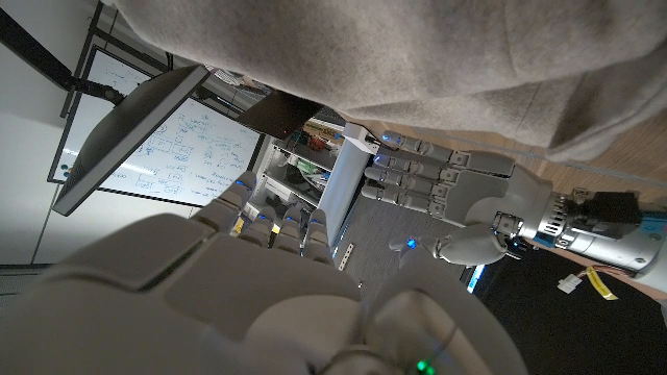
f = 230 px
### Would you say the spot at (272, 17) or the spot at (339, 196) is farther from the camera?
spot at (339, 196)

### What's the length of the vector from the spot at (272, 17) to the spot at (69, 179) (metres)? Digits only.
0.57

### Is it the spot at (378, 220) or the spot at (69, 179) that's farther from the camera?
spot at (378, 220)

